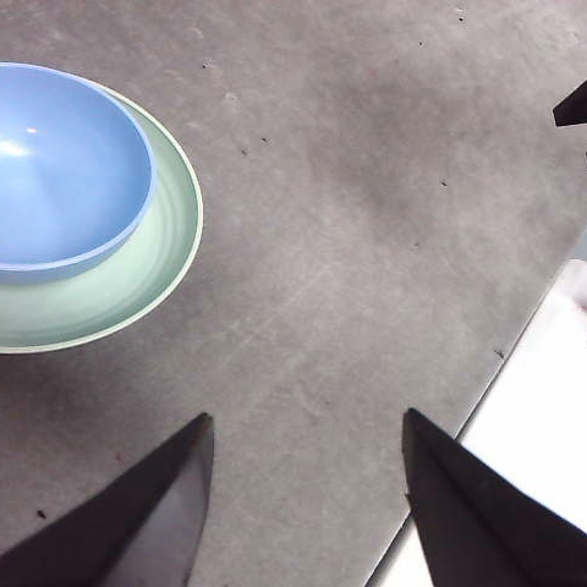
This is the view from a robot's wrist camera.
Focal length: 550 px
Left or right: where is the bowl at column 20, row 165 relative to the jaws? The bowl at column 20, row 165? left.
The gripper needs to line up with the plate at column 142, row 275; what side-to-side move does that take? Just about 0.093 m left.
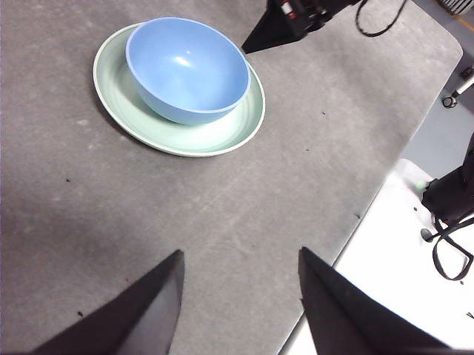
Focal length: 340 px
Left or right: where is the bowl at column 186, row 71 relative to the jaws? The bowl at column 186, row 71? left.
